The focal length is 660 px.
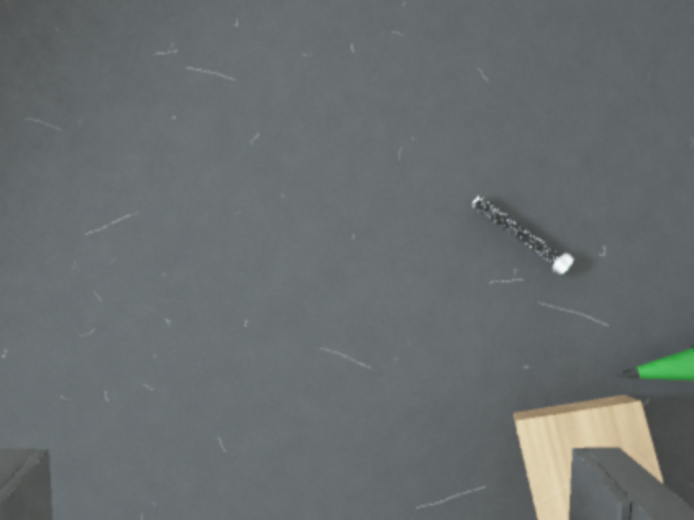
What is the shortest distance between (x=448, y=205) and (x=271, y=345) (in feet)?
0.32

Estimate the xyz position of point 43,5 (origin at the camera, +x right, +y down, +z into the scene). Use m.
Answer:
(-0.160, -0.134, 0.338)

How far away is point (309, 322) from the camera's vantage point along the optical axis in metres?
0.29

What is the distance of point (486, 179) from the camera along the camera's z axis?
278mm

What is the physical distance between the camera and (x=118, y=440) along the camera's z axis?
0.979ft

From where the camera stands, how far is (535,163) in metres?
0.27

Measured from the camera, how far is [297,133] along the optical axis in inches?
11.74

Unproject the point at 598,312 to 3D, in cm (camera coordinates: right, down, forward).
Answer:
(9.7, 2.0, 26.3)

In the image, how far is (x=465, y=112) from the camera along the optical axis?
0.929ft

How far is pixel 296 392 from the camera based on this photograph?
28.4 cm

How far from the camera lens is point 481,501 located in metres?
0.26

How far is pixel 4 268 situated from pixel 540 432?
0.847 ft
